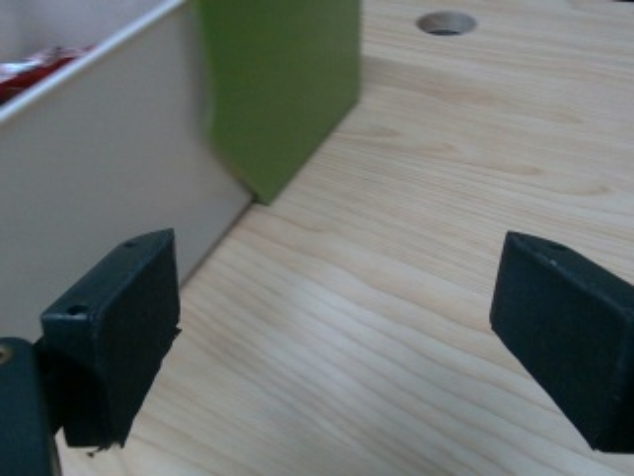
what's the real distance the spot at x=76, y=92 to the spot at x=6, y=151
2.6 centimetres
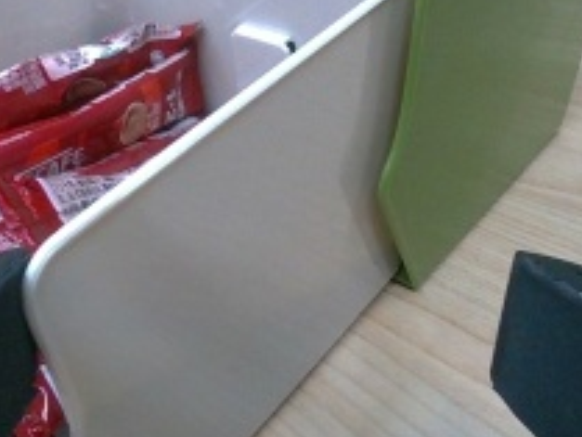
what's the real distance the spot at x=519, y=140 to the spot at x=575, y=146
5.4 centimetres
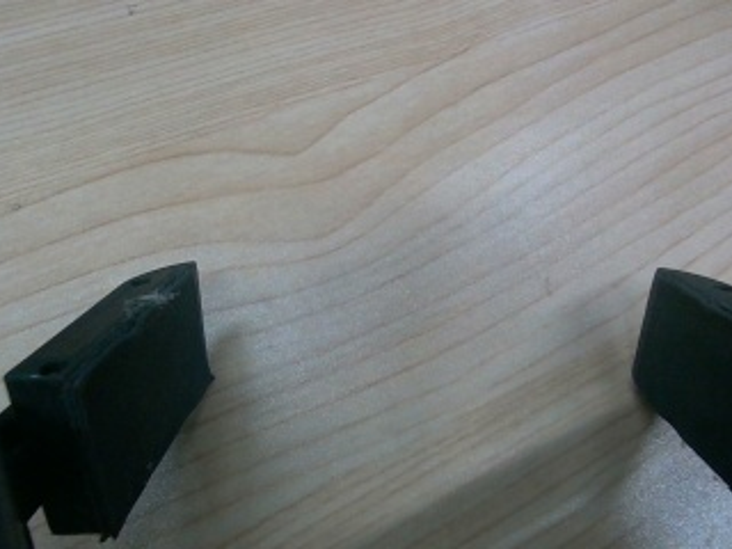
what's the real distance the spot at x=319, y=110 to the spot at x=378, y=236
4.1 centimetres
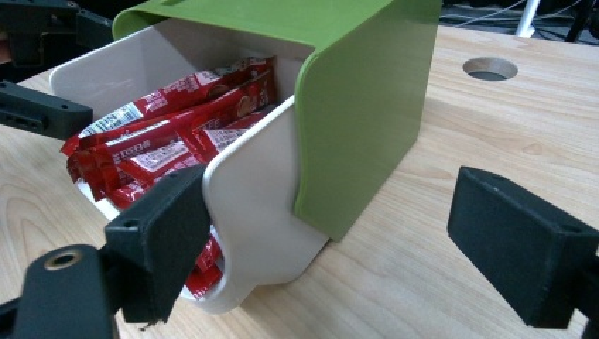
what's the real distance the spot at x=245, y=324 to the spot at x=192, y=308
3.4 centimetres
